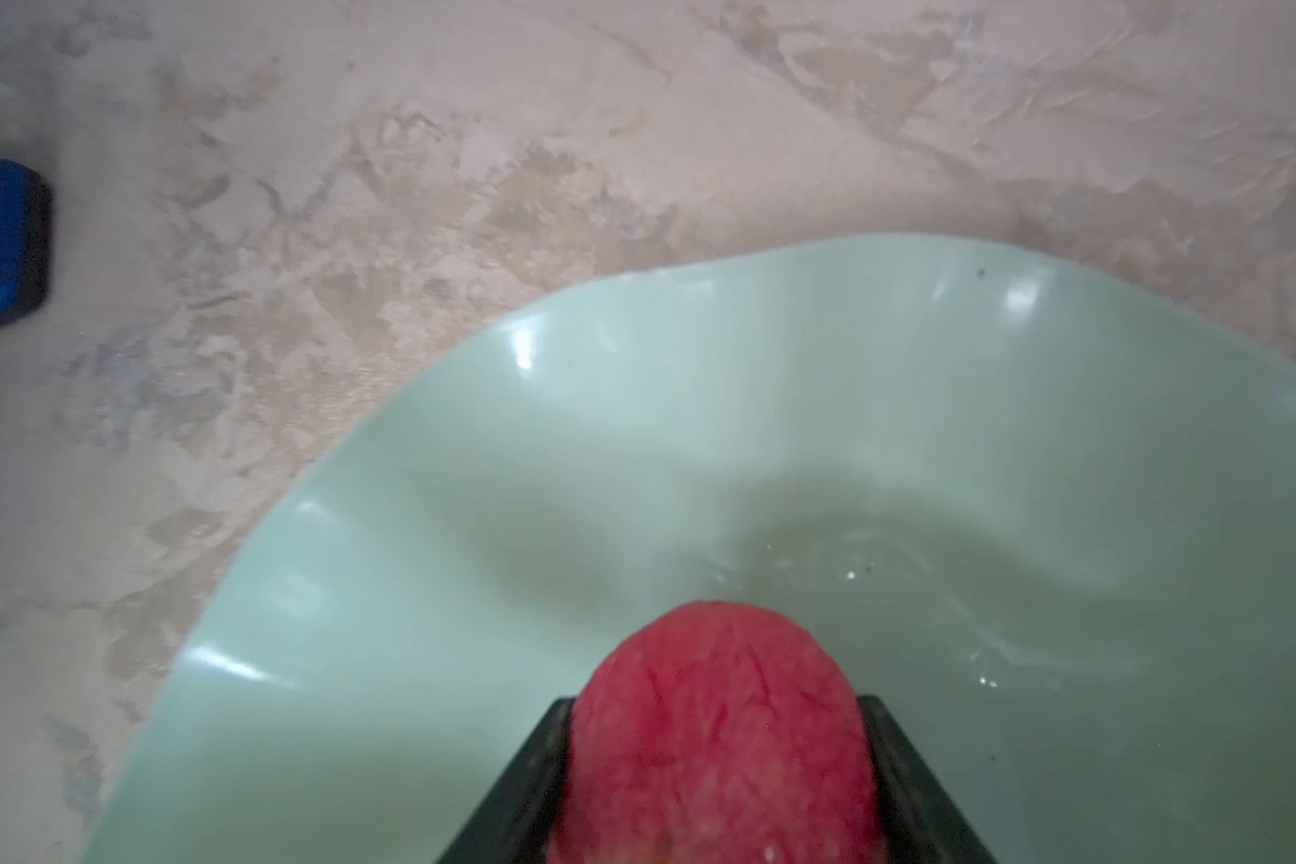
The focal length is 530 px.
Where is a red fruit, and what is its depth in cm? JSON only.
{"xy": [720, 801], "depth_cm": 6.5}
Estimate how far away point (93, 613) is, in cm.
17.1
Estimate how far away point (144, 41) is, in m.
0.23
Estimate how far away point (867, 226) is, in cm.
14.7
